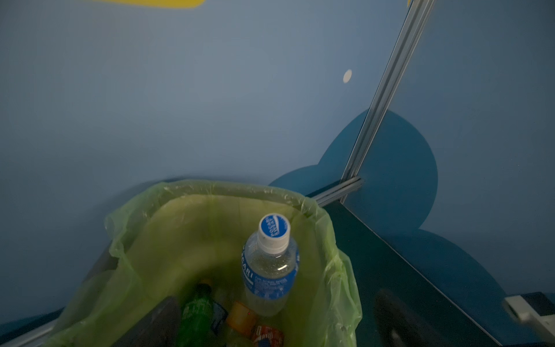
Estimate the bottle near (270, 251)'s position minus the fingertip point, component-wise along the camera axes x right, y down, z forward, in inches.
(-0.1, 0.3, 3.9)

